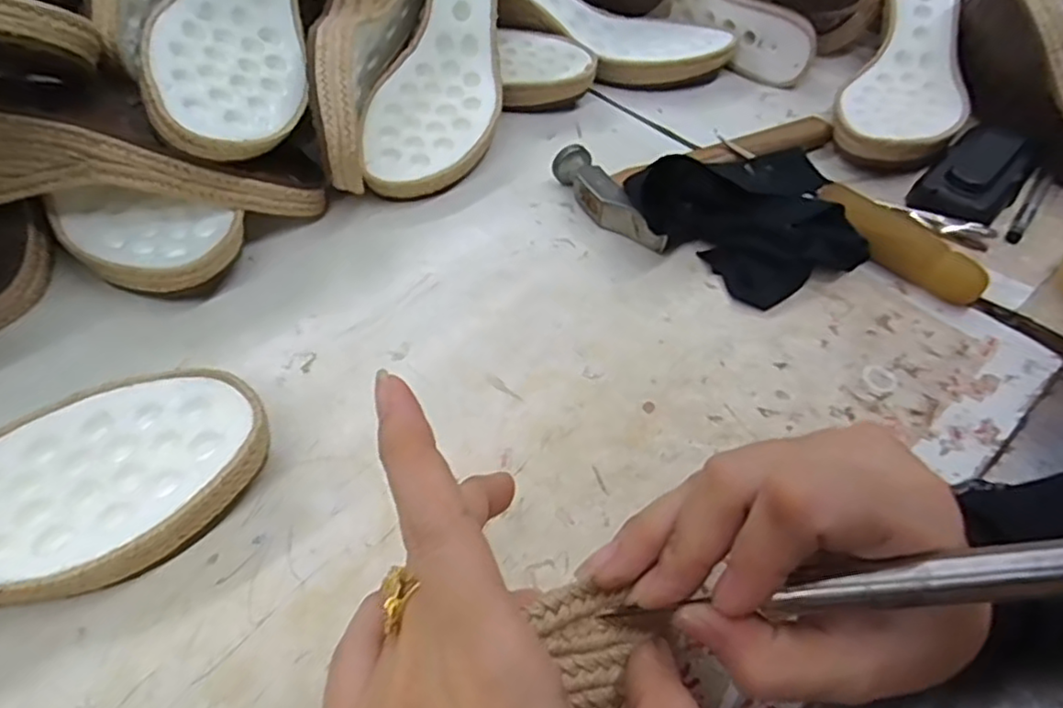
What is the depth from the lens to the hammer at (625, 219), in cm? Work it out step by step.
Edges: (551, 169), (830, 139)
True size across the line of sight ≈ 19.2 cm
Apparent size = √((830 − 551)² + (169 − 139)²) = 281 px
Focal length ≈ 660 px
Distance from the camera = focal length × true size ÷ apparent size = 660 × 19.2 ÷ 281 = 45.1 cm
